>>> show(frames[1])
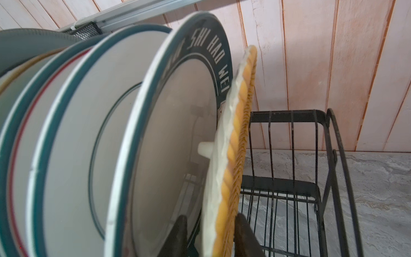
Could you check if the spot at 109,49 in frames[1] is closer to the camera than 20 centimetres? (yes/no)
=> Yes.
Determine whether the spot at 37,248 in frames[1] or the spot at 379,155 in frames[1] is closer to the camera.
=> The spot at 37,248 in frames[1].
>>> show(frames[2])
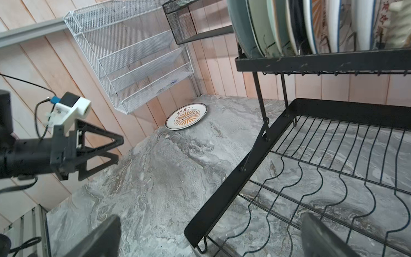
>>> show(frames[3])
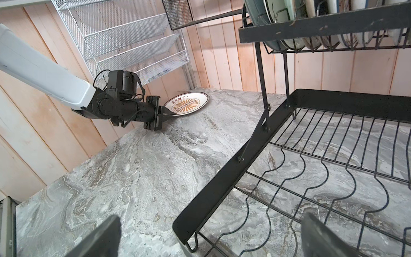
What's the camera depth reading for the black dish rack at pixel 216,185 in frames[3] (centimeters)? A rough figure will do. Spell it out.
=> Twenty-nine centimetres.
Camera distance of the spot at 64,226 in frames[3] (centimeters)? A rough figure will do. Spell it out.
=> Forty centimetres.
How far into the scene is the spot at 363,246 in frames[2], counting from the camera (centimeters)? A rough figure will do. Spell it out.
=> Twenty-six centimetres.
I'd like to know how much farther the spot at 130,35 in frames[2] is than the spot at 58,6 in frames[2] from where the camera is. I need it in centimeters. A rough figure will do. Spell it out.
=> Fourteen centimetres.
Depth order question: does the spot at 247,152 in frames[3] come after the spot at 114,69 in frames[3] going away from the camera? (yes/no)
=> No.
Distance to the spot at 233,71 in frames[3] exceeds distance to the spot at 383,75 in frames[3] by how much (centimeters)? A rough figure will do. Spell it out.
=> Thirty centimetres.
